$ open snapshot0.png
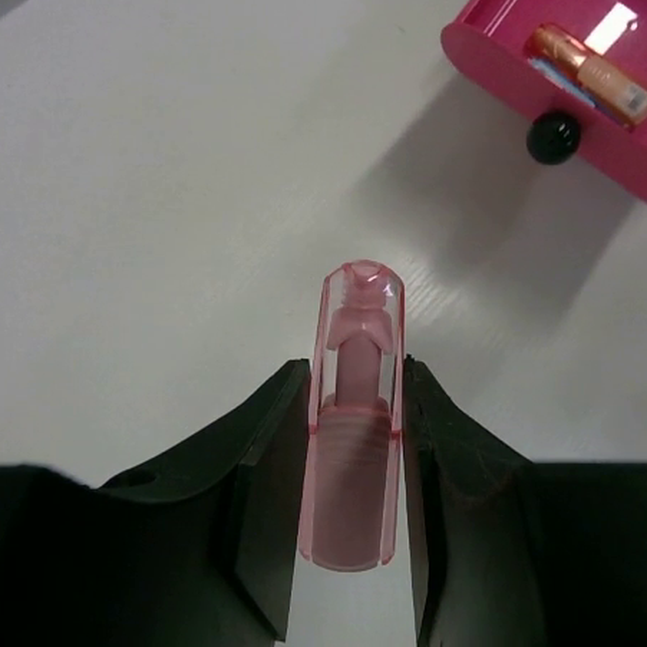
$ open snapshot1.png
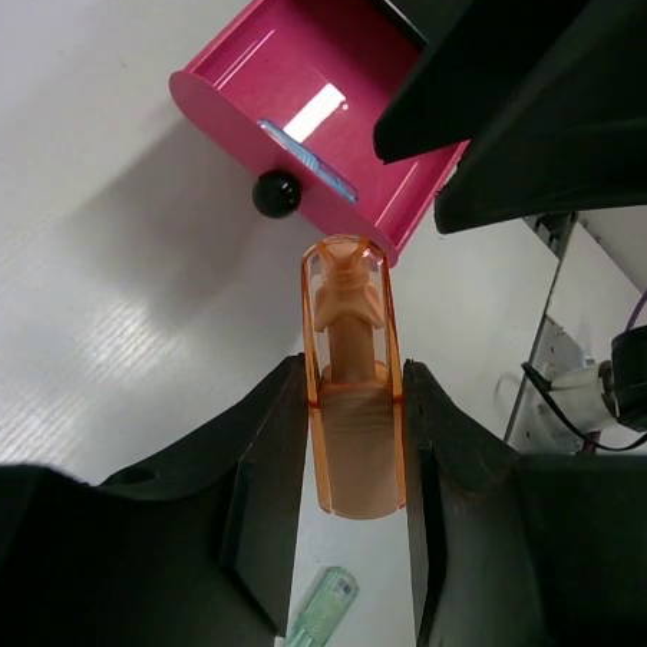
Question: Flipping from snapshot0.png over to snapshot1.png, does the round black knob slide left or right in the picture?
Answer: Left

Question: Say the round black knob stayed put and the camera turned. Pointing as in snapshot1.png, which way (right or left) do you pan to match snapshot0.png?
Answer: Left

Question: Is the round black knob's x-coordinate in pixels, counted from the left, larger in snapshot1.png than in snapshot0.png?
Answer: No

